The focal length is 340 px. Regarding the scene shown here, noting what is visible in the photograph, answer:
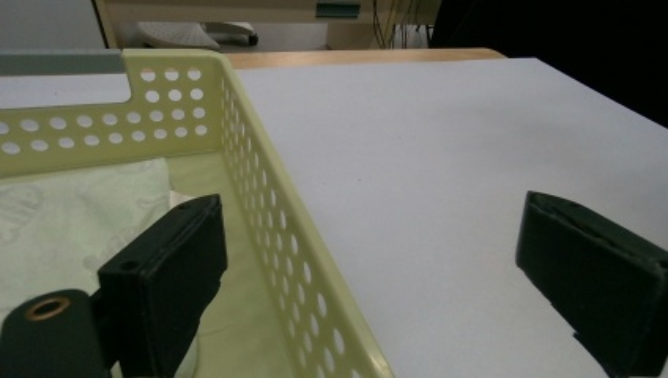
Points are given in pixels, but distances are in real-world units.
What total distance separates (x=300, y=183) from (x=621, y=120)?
0.482 metres

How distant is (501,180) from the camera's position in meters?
0.327

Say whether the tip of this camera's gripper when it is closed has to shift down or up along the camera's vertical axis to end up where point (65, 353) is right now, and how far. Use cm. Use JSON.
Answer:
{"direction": "down", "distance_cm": 1.7}

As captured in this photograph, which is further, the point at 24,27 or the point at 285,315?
the point at 24,27

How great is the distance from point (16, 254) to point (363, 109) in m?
0.313

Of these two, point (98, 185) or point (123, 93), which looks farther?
point (123, 93)

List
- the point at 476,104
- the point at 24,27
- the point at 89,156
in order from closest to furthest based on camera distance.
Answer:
1. the point at 89,156
2. the point at 476,104
3. the point at 24,27

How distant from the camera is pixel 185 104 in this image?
25.6 centimetres

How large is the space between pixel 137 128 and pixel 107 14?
3.880 feet

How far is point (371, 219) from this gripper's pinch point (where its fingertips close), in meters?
0.151

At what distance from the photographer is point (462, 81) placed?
0.492m

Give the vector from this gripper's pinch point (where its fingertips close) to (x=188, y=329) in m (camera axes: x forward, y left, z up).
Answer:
(-0.040, 0.041, -0.023)

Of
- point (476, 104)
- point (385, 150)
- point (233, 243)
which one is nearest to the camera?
point (233, 243)

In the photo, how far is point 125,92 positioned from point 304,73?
20.1cm

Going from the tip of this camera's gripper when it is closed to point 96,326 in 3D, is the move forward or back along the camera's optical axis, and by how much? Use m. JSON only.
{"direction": "back", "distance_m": 0.056}

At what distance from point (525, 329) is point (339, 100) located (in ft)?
0.940

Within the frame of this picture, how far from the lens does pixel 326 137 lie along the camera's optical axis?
33.3cm

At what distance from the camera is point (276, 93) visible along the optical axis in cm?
38.1

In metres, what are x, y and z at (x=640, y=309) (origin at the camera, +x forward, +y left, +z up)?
(0.060, -0.054, -0.021)

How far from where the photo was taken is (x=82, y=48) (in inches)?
44.42

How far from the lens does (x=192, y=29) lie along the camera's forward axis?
1653 mm

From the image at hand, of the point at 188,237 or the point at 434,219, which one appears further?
the point at 434,219

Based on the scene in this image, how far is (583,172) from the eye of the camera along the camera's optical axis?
1.187 feet

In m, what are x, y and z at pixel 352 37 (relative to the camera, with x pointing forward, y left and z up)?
(1.866, -0.097, 0.834)

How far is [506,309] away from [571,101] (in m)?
0.420

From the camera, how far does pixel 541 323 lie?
0.715ft

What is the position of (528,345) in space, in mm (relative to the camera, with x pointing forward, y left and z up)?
(206, -118, -95)
